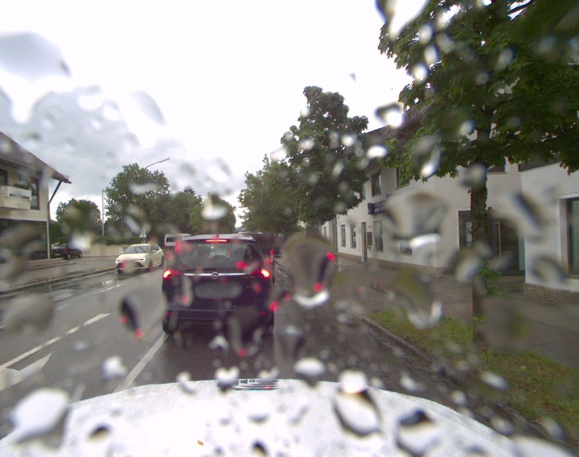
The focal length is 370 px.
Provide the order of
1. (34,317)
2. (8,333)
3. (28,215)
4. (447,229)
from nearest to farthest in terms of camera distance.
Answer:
(8,333)
(34,317)
(447,229)
(28,215)

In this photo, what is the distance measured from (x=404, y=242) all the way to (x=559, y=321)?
35.4 feet

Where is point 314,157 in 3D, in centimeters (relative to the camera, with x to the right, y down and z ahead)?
(93, -289, 1590)

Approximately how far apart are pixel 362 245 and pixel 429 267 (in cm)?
896

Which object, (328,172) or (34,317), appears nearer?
(34,317)

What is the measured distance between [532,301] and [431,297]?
1957 mm

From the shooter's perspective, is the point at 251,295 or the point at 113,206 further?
the point at 113,206

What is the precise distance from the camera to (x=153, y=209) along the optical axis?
140ft

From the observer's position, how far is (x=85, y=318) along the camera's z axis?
689 centimetres

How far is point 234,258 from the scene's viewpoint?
5447 mm

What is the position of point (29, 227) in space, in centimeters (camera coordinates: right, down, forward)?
(-1851, -8, 2446)

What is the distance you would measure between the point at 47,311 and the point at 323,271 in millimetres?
11208

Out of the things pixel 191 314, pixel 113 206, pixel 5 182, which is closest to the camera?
pixel 191 314

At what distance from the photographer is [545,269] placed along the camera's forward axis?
8.89 metres

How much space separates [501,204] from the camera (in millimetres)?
14020

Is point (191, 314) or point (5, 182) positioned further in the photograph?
point (5, 182)

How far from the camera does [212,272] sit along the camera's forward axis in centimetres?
536

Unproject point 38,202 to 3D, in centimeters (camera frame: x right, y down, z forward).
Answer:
(-1731, -181, 2379)

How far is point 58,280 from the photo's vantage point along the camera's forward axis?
1495 cm

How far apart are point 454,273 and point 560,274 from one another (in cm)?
540

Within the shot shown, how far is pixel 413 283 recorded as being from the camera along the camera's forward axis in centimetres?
1215

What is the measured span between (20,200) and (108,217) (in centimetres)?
2435

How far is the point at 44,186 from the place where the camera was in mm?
24626
